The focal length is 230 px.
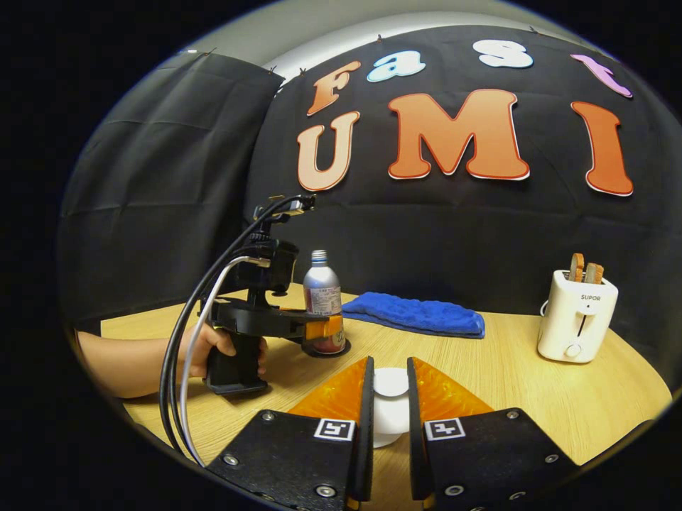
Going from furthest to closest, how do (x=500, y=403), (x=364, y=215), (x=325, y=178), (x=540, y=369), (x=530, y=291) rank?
(x=325, y=178) > (x=364, y=215) > (x=530, y=291) > (x=540, y=369) > (x=500, y=403)

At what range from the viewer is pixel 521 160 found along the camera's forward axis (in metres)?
0.338

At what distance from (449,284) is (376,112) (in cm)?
64.3

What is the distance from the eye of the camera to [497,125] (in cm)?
35.2

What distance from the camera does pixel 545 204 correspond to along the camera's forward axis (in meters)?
0.326

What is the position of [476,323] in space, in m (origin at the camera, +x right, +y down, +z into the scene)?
(0.266, 0.157, 0.375)

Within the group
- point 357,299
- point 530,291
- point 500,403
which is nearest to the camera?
point 500,403

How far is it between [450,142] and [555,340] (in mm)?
545

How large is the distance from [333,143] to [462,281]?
0.663 metres

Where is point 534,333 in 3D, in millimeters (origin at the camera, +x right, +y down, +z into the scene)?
(402, 193, 321)

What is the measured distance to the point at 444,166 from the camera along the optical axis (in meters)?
0.475

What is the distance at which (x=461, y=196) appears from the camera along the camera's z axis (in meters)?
0.464

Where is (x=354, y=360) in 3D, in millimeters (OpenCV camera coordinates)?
(16, 201, 347)

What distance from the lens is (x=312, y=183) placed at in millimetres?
788

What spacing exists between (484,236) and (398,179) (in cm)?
28.7

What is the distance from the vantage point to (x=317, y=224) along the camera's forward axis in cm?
77.7

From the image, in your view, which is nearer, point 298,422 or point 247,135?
point 298,422

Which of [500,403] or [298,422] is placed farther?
[500,403]

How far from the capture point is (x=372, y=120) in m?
0.598

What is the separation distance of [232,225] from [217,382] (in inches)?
37.76

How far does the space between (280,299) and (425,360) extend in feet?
1.647

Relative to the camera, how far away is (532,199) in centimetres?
34.6

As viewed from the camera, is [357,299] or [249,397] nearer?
[249,397]
